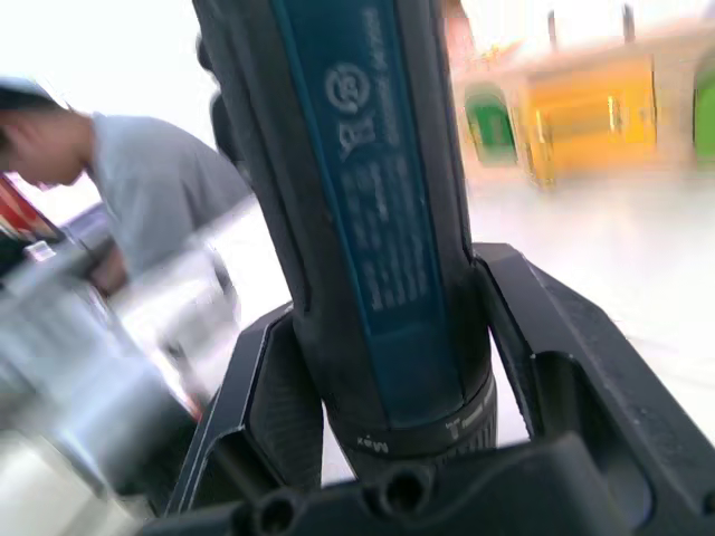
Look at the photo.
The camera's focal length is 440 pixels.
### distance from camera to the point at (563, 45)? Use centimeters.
35.9

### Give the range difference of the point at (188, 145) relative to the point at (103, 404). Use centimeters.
73.1

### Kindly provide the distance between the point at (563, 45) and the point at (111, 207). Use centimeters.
81.6

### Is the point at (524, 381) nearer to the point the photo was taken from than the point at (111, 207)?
Yes.

